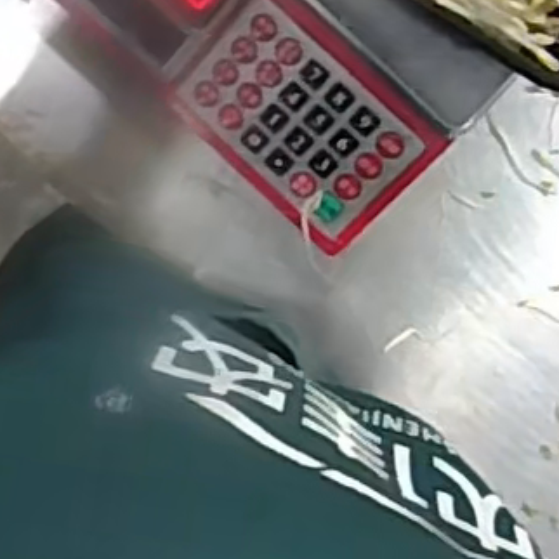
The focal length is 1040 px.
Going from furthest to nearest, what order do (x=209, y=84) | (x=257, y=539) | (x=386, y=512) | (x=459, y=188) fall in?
(x=459, y=188)
(x=209, y=84)
(x=386, y=512)
(x=257, y=539)

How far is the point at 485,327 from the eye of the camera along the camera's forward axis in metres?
0.627

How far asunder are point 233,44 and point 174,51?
0.032 metres

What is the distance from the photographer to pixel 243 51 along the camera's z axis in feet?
1.793

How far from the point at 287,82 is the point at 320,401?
0.253m

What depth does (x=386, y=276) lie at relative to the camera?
2.031 ft

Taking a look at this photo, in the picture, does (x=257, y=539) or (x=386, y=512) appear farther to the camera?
(x=386, y=512)

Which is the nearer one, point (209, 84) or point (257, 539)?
point (257, 539)

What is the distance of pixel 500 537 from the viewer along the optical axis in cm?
32.4

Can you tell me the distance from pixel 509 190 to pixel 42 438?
0.412 metres

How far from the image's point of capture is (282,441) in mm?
296

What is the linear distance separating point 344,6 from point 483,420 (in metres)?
0.263

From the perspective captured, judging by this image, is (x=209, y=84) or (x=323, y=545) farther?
(x=209, y=84)

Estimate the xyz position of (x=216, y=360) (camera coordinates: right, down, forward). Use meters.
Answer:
(-0.020, 0.024, 0.327)

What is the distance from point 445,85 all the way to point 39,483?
33.2 centimetres

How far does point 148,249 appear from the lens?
608 mm

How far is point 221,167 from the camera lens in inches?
23.34

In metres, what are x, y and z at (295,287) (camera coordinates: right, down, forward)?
(0.010, 0.004, 0.617)

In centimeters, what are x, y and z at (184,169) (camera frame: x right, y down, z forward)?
(-5.4, -6.3, 59.3)

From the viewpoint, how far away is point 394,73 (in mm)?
529

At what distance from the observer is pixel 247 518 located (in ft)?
0.850

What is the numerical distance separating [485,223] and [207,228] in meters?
0.165

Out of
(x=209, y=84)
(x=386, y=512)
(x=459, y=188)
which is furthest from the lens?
(x=459, y=188)
